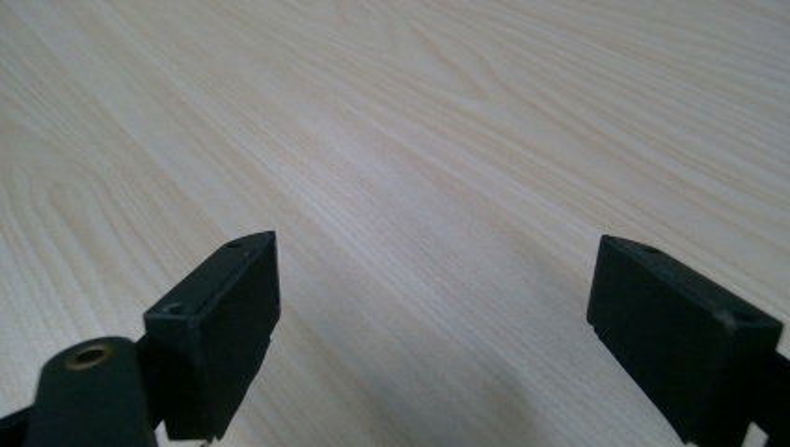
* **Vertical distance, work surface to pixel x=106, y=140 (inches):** 0.0
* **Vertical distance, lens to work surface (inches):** 5.2
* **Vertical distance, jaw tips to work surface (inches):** 1.4
